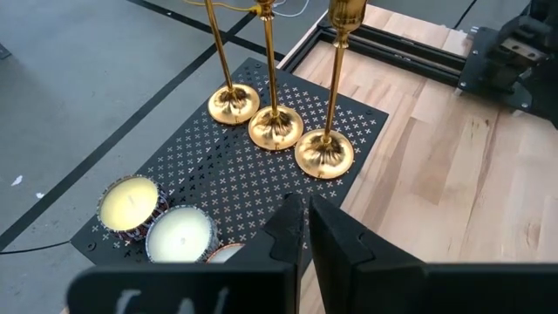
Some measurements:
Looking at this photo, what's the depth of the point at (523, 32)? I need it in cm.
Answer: Estimated at 31.1 centimeters.
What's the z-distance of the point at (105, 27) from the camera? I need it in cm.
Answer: Somewhere near 206.5 centimeters.
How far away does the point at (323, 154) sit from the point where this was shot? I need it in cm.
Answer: I'd say 31.4 centimeters.
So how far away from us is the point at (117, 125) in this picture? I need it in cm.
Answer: It's roughly 158.7 centimeters from the lens.
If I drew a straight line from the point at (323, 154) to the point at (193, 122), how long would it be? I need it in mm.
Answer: I'd say 172 millimeters.
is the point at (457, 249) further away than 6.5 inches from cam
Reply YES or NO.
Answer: YES
